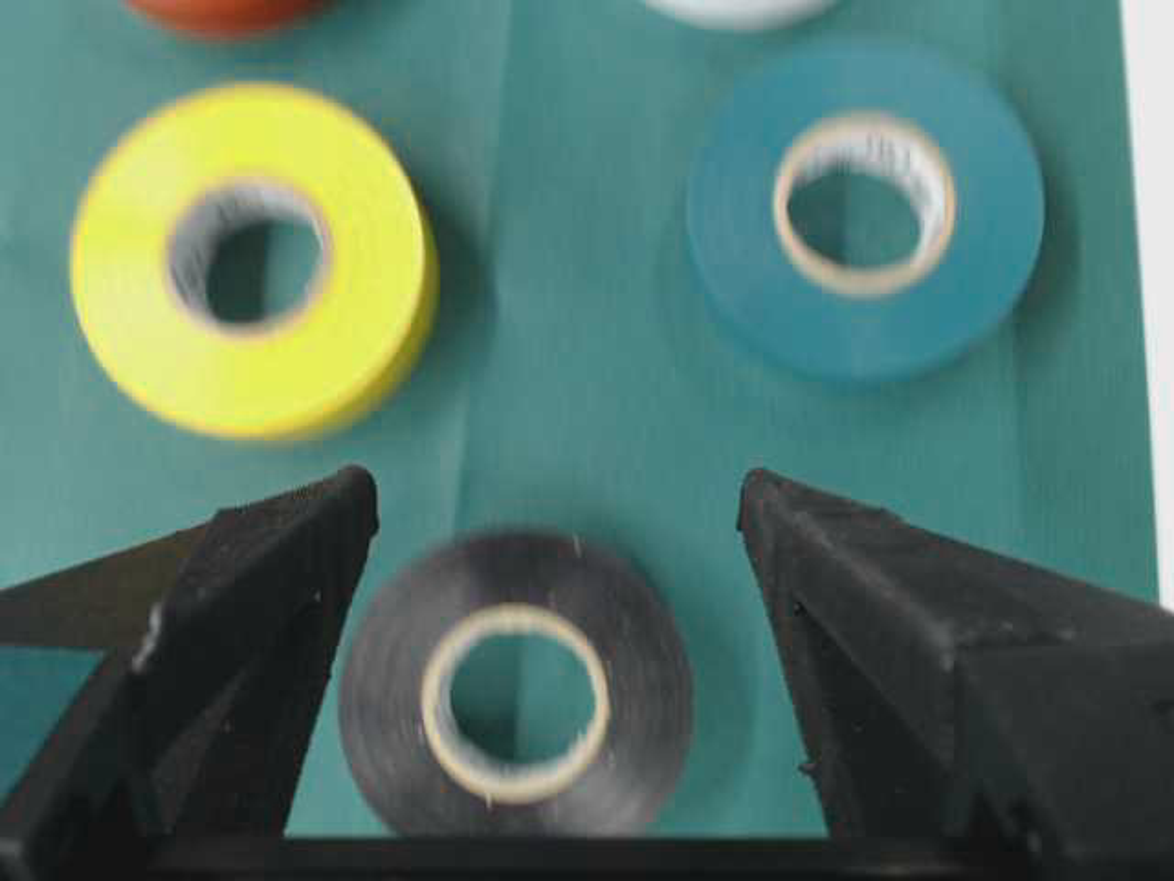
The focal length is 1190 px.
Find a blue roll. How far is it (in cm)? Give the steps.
Location: (890, 111)
Endpoints: (710, 135), (1022, 291)
Size in the image = sqrt((1022 - 710)^2 + (291 - 135)^2) = 349 px
True size ≈ 7.1 cm
Distance = focal length * true size / size in the image = 1190 * 7.1 / 349 = 24.2 cm
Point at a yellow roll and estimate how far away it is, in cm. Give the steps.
Location: (230, 156)
Endpoints: (72, 261), (435, 261)
Size in the image = 435 - 72 = 363 px
True size ≈ 7.5 cm
Distance = focal length * true size / size in the image = 1190 * 7.5 / 363 = 24.6 cm
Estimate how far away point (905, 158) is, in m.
0.251
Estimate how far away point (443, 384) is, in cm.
26.0
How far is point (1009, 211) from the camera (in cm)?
24.1
